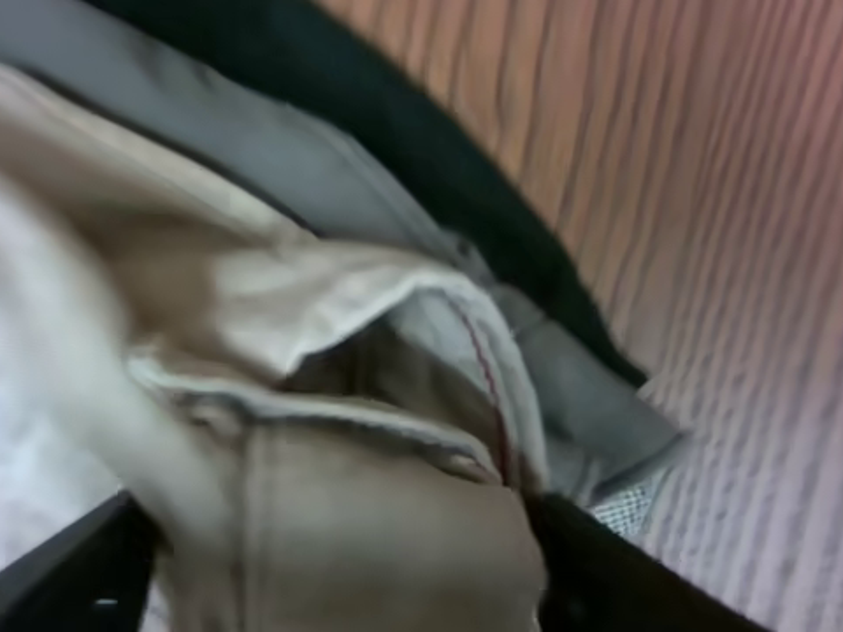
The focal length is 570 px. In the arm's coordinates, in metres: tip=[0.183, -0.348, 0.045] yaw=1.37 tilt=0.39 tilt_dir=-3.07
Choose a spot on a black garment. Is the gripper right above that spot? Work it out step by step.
Black garment: at (274, 43)
Spot straight below the gripper: (336, 522)
Offset right in the image ≈ -0.018 m
Offset up in the image ≈ 0.094 m
Image right, in the arm's axes = (cos(yaw), sin(yaw)) = (cos(1.37), sin(1.37)) = (0.199, 0.980)
Image up, in the arm's axes = (-sin(yaw), cos(yaw)) = (-0.980, 0.199)
Move = offset right × image right + offset up × image up = -0.018 × (0.199, 0.980) + 0.094 × (-0.980, 0.199) = (-0.096, 0.001) m
Target = tip + move = (0.183, -0.348) + (-0.096, 0.001) = (0.087, -0.347) m
Length of the move = √((-0.096)² + 0.001²) = 0.096 m
Lined up (within 0.02 m)? 0.096 ≥ 0.02, so no
